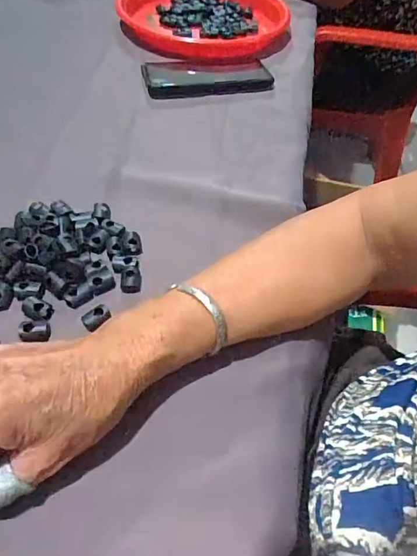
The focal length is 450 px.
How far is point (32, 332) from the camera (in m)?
0.326
